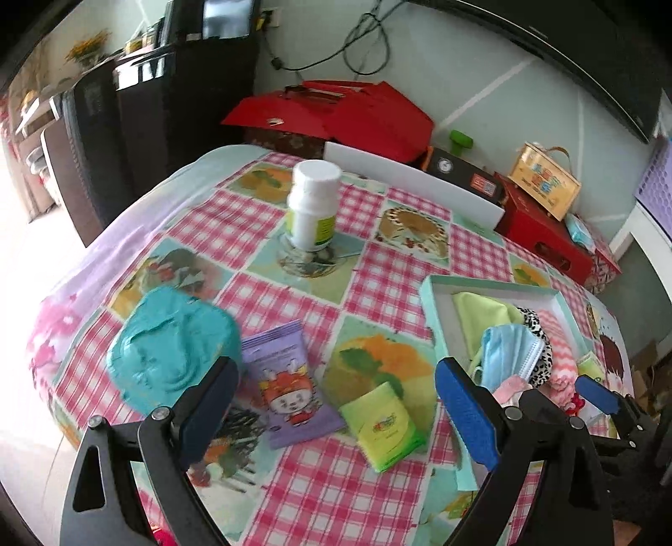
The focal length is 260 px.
Operator: What's the depth of the spot at (282,271) in this frame (cm)?
Robot: 29.2 cm
Operator: What's the depth of the spot at (478,130) in this frame (cm)?
Robot: 57.8 cm
Operator: What's the depth of the spot at (489,261) in this frame (cm)?
Robot: 37.5 cm
Operator: What's the depth of the spot at (474,167) in this frame (cm)?
Robot: 43.2 cm
Operator: What's the depth of the spot at (480,360) in this frame (cm)?
Robot: 22.5 cm
